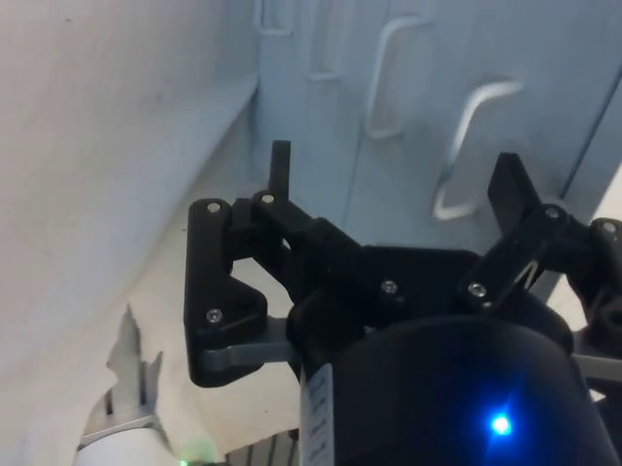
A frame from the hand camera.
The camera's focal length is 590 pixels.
**Question:** If you measured straight from the spot at pixel (459, 139) to point (58, 318) with a ruler, what would you get? Answer in cm. Leave out the unit.
**Answer:** 47.1

**Question:** Is the spot at pixel (459, 139) further away from the camera than point (425, 236)?
**Answer:** No

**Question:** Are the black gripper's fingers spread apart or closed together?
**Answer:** Spread apart

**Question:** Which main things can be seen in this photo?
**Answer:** A black robot gripper, grey panels with handles, a pale surface, and a grey and white pronged object

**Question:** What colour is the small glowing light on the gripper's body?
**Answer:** The glowing light is blue.

